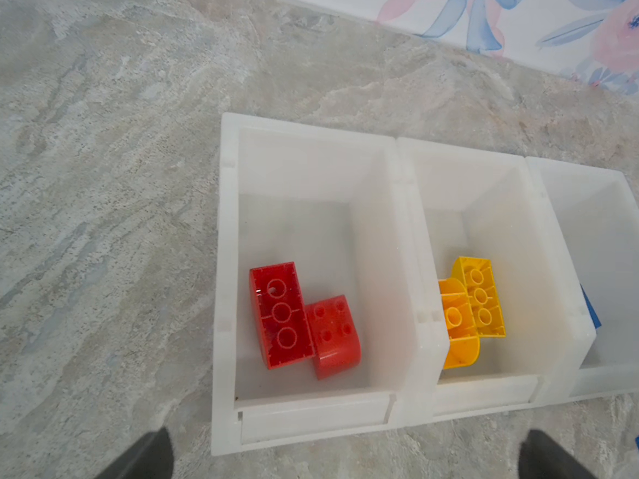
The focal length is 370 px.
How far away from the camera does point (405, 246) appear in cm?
23.1

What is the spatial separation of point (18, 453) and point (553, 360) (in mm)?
330

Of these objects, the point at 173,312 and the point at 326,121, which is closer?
the point at 173,312

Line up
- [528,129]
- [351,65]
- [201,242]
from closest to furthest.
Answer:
1. [201,242]
2. [351,65]
3. [528,129]

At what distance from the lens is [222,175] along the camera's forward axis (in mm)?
218

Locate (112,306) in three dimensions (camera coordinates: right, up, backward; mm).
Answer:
(-133, -41, -249)

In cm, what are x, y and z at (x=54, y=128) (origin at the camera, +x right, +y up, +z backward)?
(-19.3, 7.6, -28.5)

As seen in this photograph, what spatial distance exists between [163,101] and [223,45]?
0.284 ft

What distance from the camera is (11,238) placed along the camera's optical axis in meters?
0.250

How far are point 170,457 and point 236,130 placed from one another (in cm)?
17.8

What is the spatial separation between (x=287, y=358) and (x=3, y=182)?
219 millimetres

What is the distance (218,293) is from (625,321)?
345 mm

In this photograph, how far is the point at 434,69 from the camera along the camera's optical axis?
43.7 centimetres

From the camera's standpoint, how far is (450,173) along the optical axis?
0.296 meters

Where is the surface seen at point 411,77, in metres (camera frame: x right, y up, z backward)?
(0.108, 0.175, -0.419)

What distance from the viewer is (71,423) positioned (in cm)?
22.1

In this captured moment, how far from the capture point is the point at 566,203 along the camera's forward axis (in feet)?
1.153

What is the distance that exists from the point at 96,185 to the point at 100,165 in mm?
16

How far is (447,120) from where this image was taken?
0.408 m

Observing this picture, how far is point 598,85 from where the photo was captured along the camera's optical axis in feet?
1.840

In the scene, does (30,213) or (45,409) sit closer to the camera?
(45,409)

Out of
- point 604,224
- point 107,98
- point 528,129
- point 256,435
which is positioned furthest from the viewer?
point 528,129

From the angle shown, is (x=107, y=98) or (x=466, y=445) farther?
(x=107, y=98)
